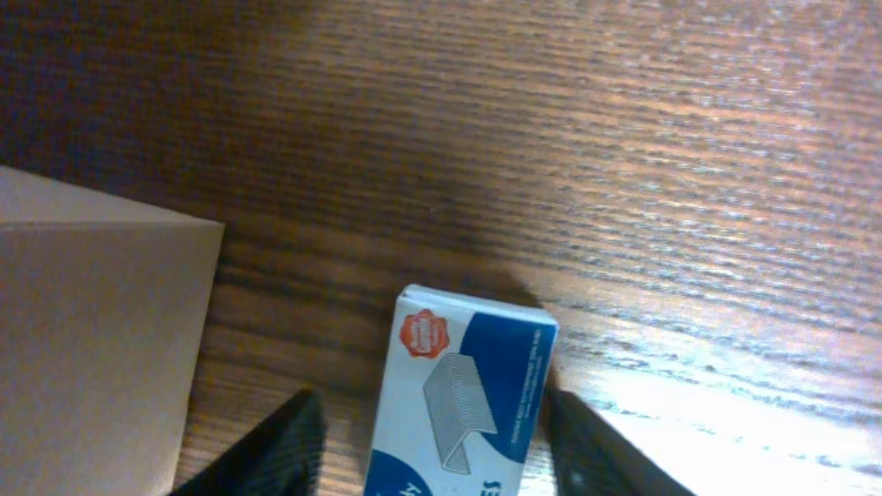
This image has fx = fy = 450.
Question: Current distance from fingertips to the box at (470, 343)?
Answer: 2.1 centimeters.

